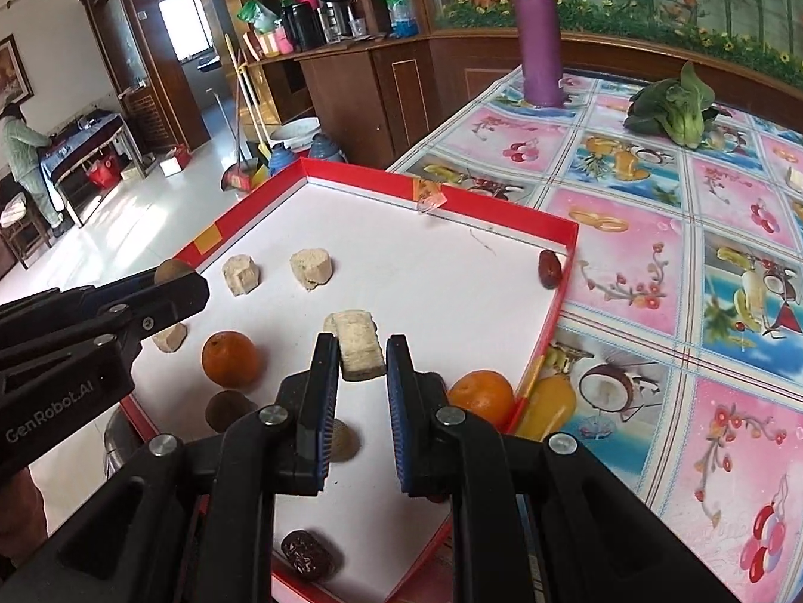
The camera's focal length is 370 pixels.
The real-world width of the pale beige chunk at (311, 267) is close to 2.7 cm.
Taking depth into account, the tray at (450, 277) and the pale beige chunk at (311, 267) are 9.4 cm apart.
Along the camera's viewing axis, the pale beige chunk at (311, 267) is 24.6 cm out.
